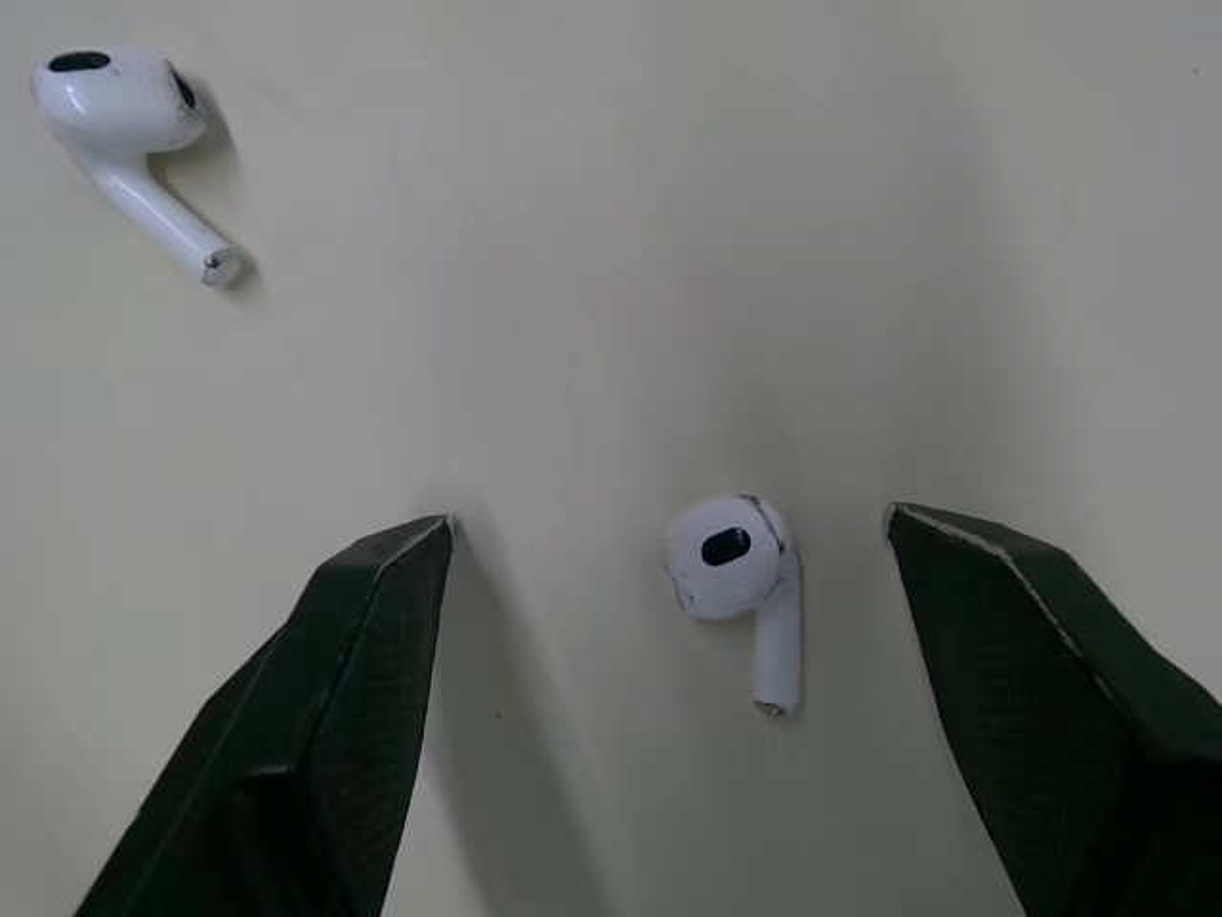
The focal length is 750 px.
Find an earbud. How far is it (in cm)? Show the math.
Position in the image: (117, 106)
Edges: (107, 196), (203, 117)
Size in the image = sqrt((203 - 107)^2 + (196 - 117)^2) = 124 px
Actual size ≈ 1.6 cm
Depth = focal length * actual size / size in the image = 750 * 1.6 / 124 = 9.7 cm
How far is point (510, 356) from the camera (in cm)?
10.3
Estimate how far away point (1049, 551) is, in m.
0.073
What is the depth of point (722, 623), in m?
0.103
